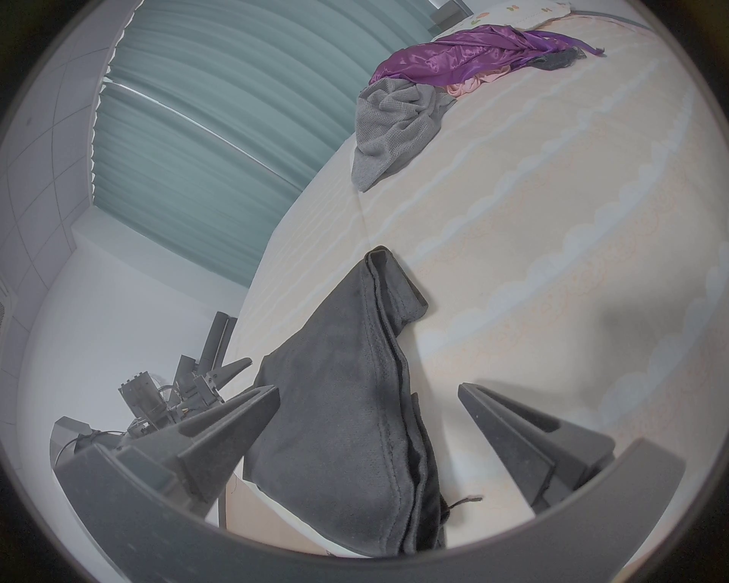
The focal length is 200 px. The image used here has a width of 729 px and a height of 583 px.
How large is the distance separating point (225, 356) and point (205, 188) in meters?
1.577

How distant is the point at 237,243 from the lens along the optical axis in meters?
1.879

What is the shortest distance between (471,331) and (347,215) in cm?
29.1

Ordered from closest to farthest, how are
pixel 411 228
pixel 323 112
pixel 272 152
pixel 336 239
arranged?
1. pixel 411 228
2. pixel 336 239
3. pixel 323 112
4. pixel 272 152

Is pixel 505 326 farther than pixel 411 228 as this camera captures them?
No

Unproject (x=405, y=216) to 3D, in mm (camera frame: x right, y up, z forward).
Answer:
(45, 83, 206)

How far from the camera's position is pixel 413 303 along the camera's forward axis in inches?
5.27

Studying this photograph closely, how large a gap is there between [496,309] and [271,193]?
1869 millimetres

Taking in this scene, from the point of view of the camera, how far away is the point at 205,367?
5.490ft

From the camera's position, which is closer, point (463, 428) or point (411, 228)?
point (463, 428)

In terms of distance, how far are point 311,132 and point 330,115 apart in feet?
0.612

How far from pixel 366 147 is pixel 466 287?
10.95 inches

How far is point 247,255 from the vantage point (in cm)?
203.5

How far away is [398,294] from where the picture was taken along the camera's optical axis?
0.476 feet

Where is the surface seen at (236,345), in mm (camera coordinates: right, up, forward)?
(-494, -209, 666)

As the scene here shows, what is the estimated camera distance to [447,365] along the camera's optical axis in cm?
11.1

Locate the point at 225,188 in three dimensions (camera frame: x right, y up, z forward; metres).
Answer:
(-1.229, 0.917, 1.396)

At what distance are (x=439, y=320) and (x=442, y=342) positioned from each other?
0.016m

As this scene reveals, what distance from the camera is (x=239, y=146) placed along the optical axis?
1.143 meters

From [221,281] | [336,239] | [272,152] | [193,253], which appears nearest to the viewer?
[336,239]

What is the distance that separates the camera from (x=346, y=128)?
1159 millimetres

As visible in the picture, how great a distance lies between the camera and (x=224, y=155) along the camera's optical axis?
1168mm

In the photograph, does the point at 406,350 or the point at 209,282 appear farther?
the point at 209,282
